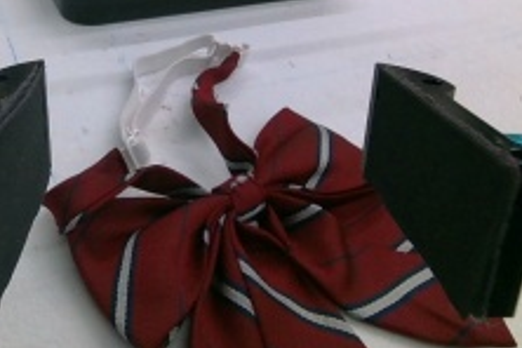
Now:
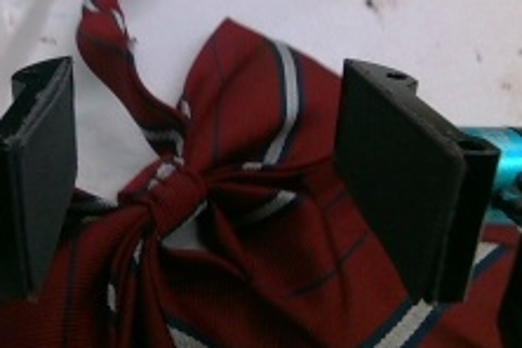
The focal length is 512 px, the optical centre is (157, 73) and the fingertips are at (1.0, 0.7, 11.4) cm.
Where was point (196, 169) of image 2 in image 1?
[261, 182]
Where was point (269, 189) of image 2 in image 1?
[305, 201]
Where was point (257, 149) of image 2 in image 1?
[299, 179]
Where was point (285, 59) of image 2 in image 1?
[323, 135]
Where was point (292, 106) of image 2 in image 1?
[324, 161]
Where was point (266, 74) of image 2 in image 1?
[309, 141]
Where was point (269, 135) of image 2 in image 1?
[308, 173]
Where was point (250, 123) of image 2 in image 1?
[295, 166]
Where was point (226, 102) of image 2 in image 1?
[281, 153]
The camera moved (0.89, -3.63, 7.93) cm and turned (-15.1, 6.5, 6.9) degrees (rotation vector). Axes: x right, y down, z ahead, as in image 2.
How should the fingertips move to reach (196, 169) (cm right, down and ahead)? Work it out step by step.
Match in image 1: (261, 182)
Lens distortion: small
With the camera's turn undone = (261, 182) rotated by (15.1, -6.5, -6.9) degrees = (204, 36)
Shift in y = 36 - 169 = -133 px
Pixels from centre = 36 - 73 = -37 px
Depth = (focal length * move down - pixels from centre * move ahead) / shift = (512 * (-3.63) - (-37) * 7.93) / (-133) = (-1858.56 - (-293.41)) / (-133) = -1565.15 / (-133) = 11.8 cm
Right of the camera = (x - centre x) * depth / focal length = (196 - 157) * 11.8 / 512 = 0.9 cm
Down from the camera = (y - centre y) * depth / focal length = (169 - 73) * 11.8 / 512 = 2.2 cm
From the fingertips = (right, down, depth) - fingertips = (0.9, 2.2, 11.8) - (1.0, 0.7, 11.4) = (-0.1, 1.5, 0.4) cm
If I closed now, would that point be between the fingertips? maybe
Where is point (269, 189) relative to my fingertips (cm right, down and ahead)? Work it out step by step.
Match in image 1: (305, 201)
Lens distortion: small
With the camera's turn undone = (305, 201) rotated by (15.1, -6.5, -6.9) degrees = (246, 48)
Shift in y = 48 - 189 = -141 px
Pixels from centre = 48 - 73 = -25 px
Depth = (focal length * move down - pixels from centre * move ahead) / shift = (512 * (-3.63) - (-25) * 7.93) / (-141) = (-1858.56 - (-198.25)) / (-141) = -1660.31 / (-141) = 11.8 cm
Right of the camera = (x - centre x) * depth / focal length = (269 - 157) * 11.8 / 512 = 2.6 cm
Down from the camera = (y - centre y) * depth / focal length = (189 - 73) * 11.8 / 512 = 2.7 cm
From the fingertips = (right, down, depth) - fingertips = (2.6, 2.7, 11.8) - (1.0, 0.7, 11.4) = (1.6, 2.0, 0.4) cm
If I closed now, would that point be between the fingertips? no
